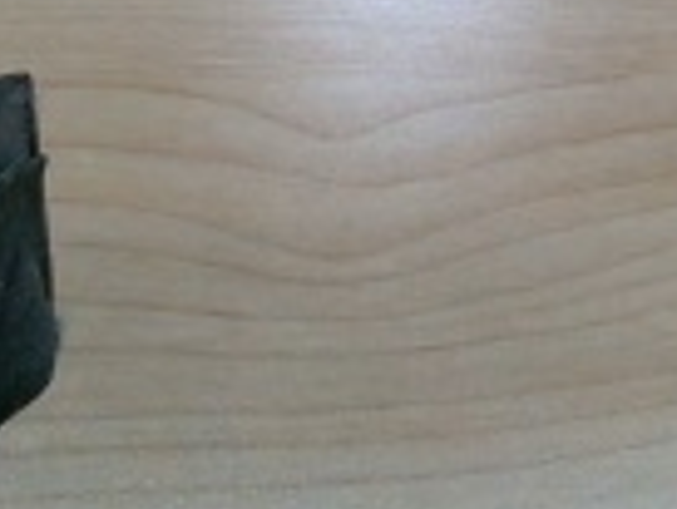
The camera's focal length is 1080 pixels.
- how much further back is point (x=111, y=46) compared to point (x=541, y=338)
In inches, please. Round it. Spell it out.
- one inch
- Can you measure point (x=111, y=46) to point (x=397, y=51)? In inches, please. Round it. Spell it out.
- two inches
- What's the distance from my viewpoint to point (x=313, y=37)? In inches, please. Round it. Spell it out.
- eight inches
